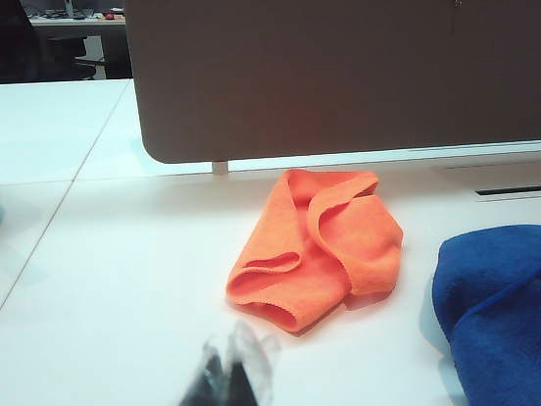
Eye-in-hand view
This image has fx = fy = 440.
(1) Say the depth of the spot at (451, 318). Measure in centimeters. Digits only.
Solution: 31.6
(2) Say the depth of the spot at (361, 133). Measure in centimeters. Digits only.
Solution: 64.3
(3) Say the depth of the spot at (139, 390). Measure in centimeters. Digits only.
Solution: 30.1
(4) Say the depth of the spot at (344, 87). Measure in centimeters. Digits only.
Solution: 60.7
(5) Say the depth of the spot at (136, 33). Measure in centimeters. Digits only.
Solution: 53.2
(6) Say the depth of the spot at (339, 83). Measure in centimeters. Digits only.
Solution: 60.3
